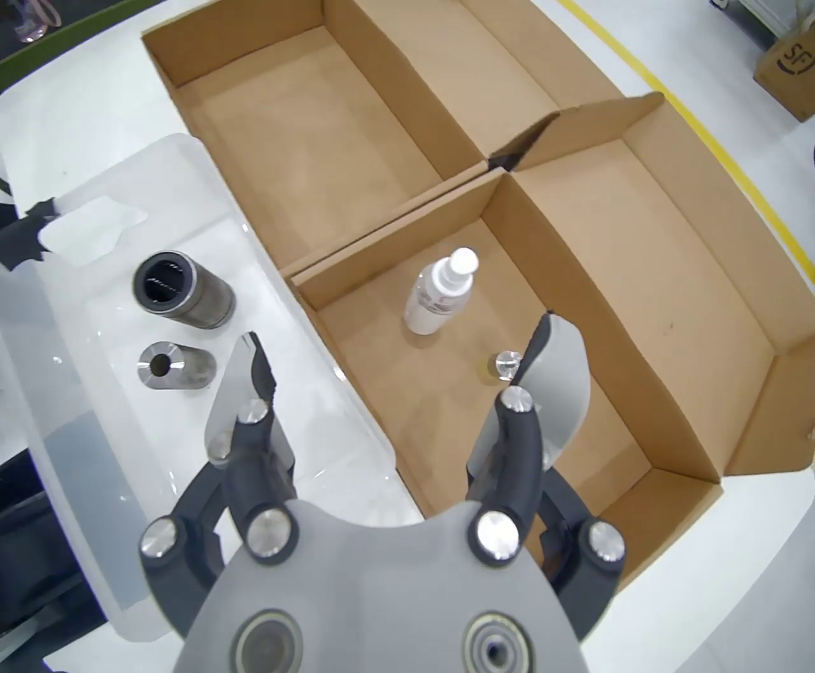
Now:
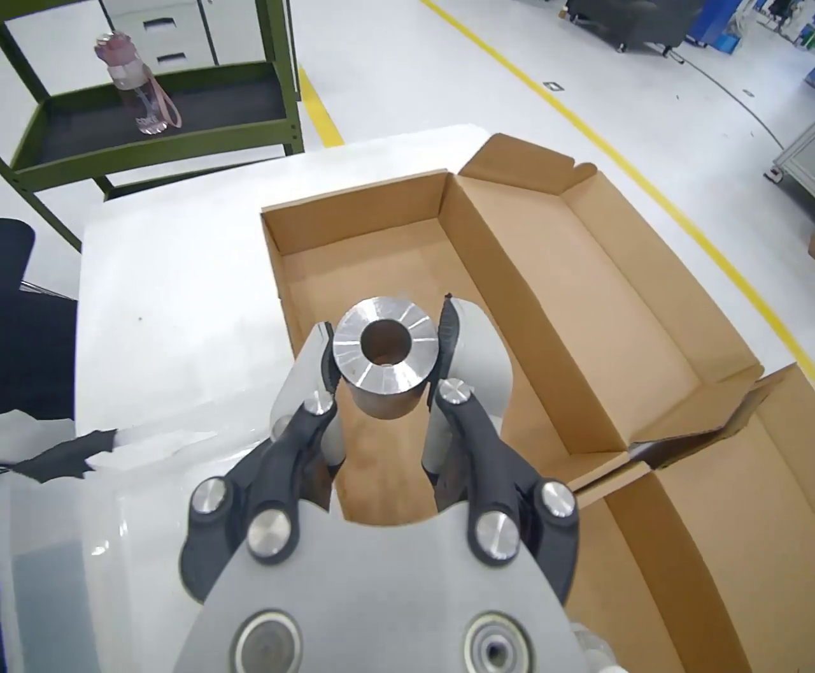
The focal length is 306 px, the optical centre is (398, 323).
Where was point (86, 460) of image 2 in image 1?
[39, 237]
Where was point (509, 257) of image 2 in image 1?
[379, 30]
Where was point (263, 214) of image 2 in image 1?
[142, 38]
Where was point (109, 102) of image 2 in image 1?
out of view
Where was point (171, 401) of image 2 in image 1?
[109, 228]
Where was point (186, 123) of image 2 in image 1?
[66, 20]
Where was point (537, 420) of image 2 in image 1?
[431, 184]
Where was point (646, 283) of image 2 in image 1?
[533, 61]
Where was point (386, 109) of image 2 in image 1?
out of view
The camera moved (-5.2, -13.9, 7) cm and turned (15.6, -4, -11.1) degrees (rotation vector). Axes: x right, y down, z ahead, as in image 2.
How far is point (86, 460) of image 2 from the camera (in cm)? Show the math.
Match in image 1: (39, 237)
Lens distortion: too large to triangulate
Depth ≈ 17.6 cm
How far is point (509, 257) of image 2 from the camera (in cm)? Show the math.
Match in image 1: (379, 30)
Lens distortion: too large to triangulate
Depth ≈ 28.6 cm
